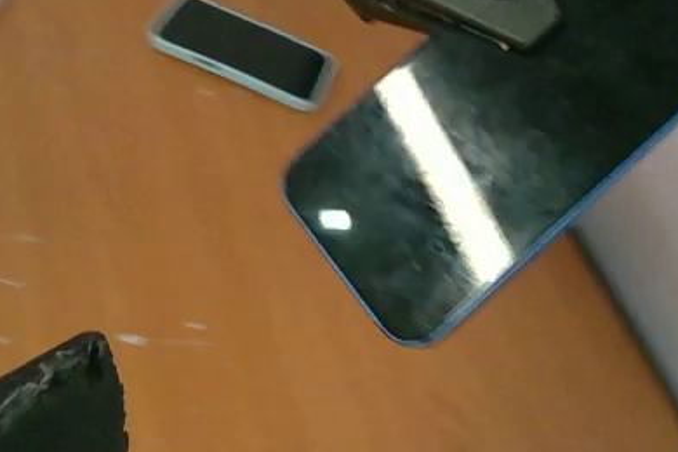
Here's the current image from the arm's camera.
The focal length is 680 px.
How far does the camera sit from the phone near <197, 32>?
58.8 centimeters

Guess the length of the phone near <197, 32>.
15.5 centimeters

